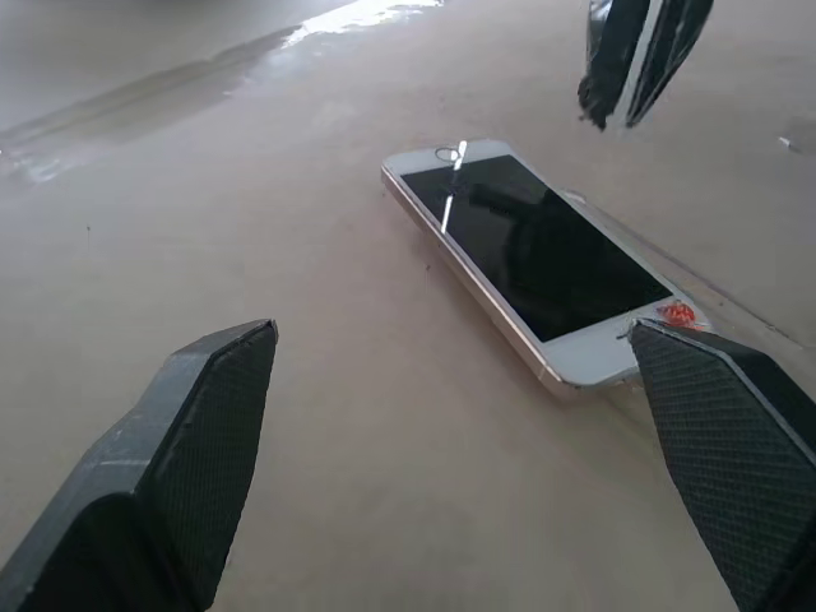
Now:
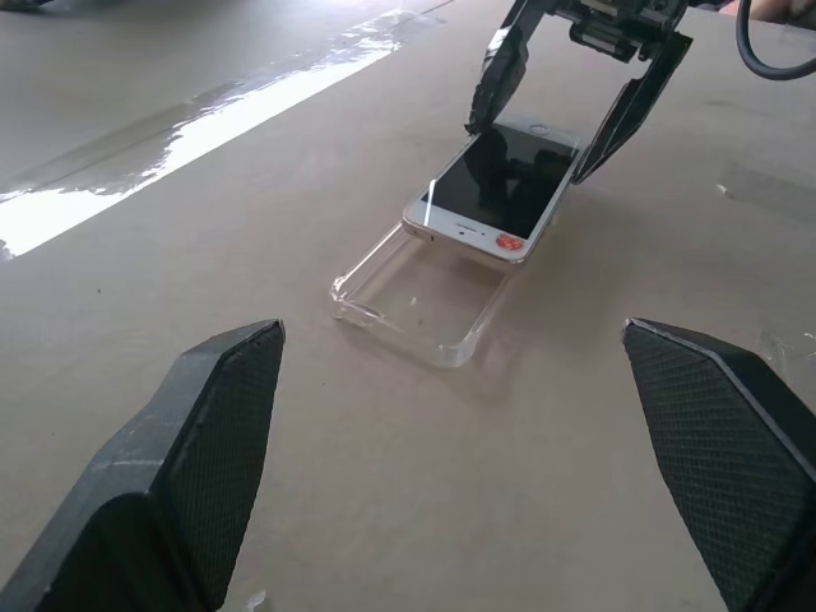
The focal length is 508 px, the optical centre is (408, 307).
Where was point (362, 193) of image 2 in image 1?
[378, 142]
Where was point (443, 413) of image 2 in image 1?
[446, 364]
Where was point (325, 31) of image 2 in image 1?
out of view
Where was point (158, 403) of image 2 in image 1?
on the gripper
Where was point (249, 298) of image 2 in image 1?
[245, 241]
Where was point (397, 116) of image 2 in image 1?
[421, 71]
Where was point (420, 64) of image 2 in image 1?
[450, 23]
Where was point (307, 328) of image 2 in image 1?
[304, 272]
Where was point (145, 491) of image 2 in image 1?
on the gripper
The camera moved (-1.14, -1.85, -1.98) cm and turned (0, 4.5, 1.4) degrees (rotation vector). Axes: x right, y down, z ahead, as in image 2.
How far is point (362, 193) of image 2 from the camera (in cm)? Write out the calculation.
Match in image 1: (378, 142)
Lens distortion: small
Corrected for the turn = (378, 142) rotated by (0, -4.5, -1.4) degrees = (334, 142)
Disparity in y = 142 - 193 = -51 px
Pixels from centre = 142 - 307 = -165 px
Depth = (focal length · move down - pixels from centre · move ahead) / disparity = (508 · (-1.85) - (-165) · (-1.98)) / (-51) = (-939.8 - 326.7) / (-51) = -1266.5 / (-51) = 24.8 cm
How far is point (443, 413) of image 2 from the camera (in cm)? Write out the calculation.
Match in image 1: (446, 364)
Lens distortion: small
Corrected for the turn = (446, 364) rotated by (0, -4.5, -1.4) degrees = (407, 363)
Disparity in y = 363 - 413 = -50 px
Pixels from centre = 363 - 307 = 56 px
Depth = (focal length · move down - pixels from centre · move ahead) / disparity = (508 · (-1.85) - 56 · (-1.98)) / (-50) = (-939.8 - (-110.88)) / (-50) = -828.92 / (-50) = 16.6 cm
